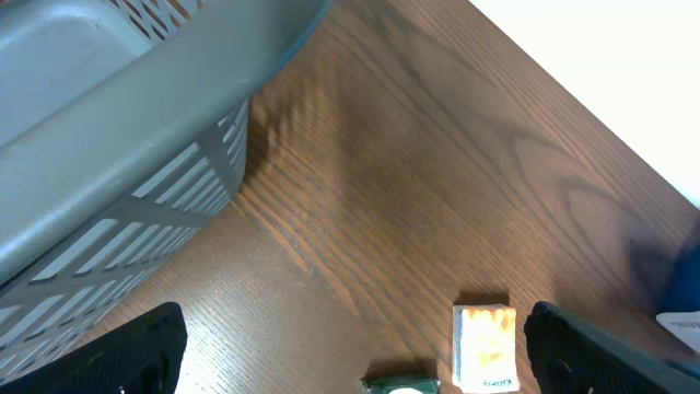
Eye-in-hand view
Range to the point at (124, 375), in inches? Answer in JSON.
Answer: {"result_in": 3.0}
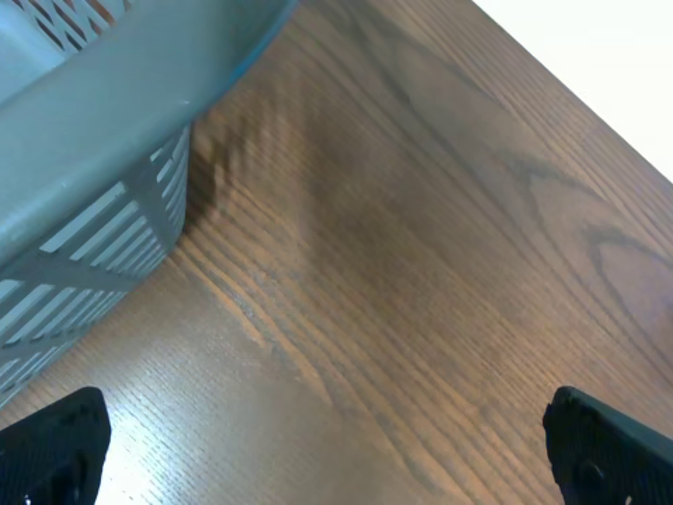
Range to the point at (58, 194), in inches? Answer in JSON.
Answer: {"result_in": 3.1}
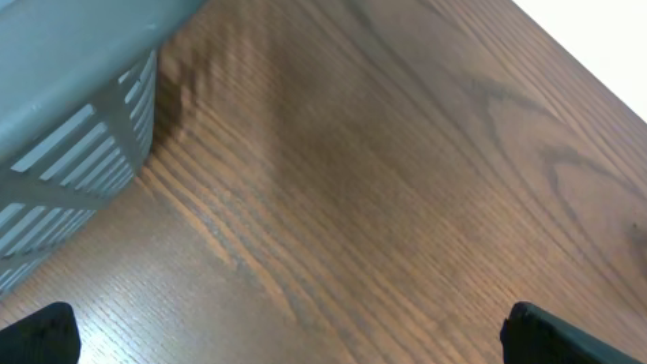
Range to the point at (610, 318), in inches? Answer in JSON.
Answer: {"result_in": 15.8}
